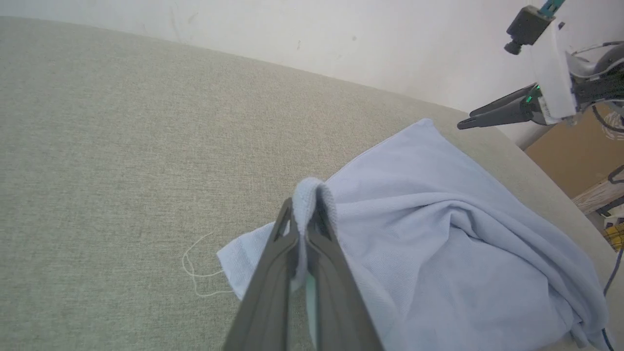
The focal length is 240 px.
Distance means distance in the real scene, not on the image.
**Question:** dist the point at (489, 112) to the point at (524, 146)?
**Answer:** 100.4 centimeters

**Question:** The point at (115, 260) is how far from the camera?
**Answer:** 15.4 centimeters

**Question:** Next, the distance between the point at (524, 96) and the point at (181, 127).
**Answer:** 38.6 centimeters

